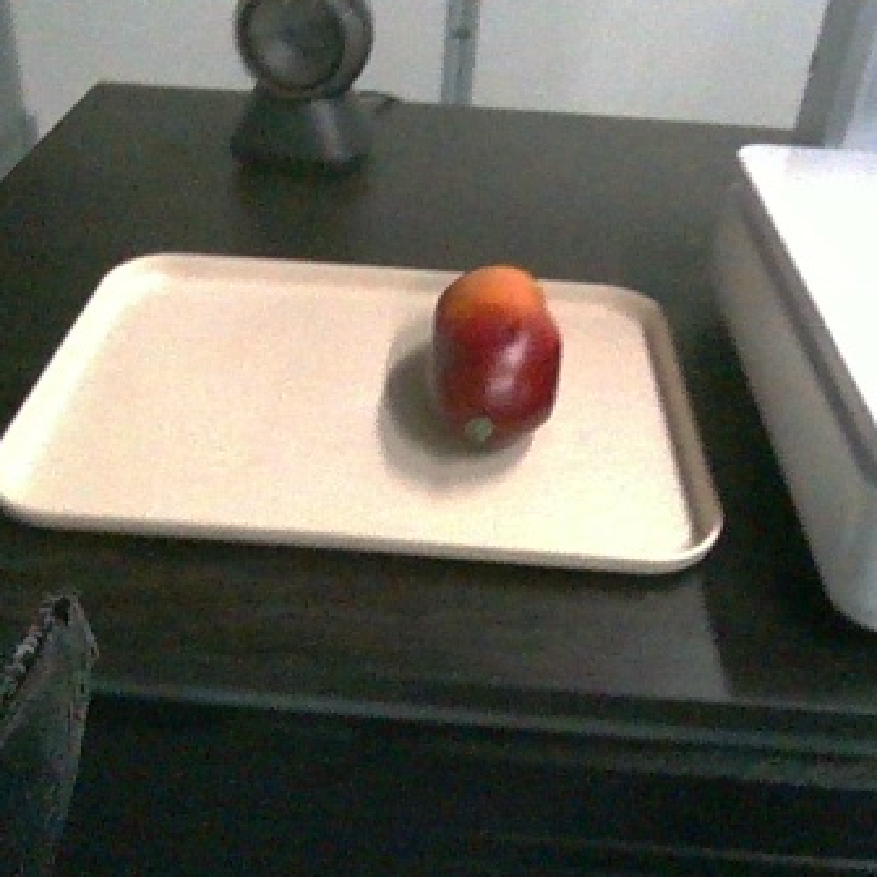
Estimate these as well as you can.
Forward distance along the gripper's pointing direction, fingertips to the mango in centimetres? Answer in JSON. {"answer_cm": 32.0}
